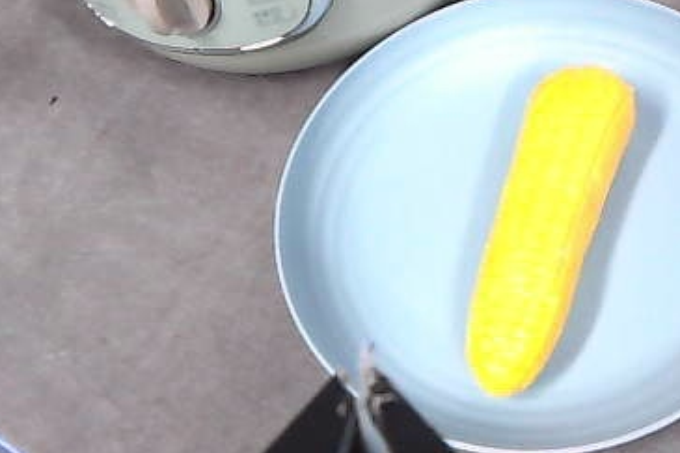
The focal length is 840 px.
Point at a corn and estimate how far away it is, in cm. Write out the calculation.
Pixel: (578, 120)
Edge pixels: (487, 393), (596, 67)
Size in pixels = sqrt((596 - 487)^2 + (393 - 67)^2) = 344 px
Physical size: about 13.1 cm
Depth = focal length * physical size / size in pixels = 840 * 13.1 / 344 = 32.0 cm
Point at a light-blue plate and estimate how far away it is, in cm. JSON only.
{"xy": [401, 157], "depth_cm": 36.8}
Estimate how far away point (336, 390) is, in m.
0.12
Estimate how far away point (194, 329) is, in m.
0.36
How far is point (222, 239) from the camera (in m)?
0.38
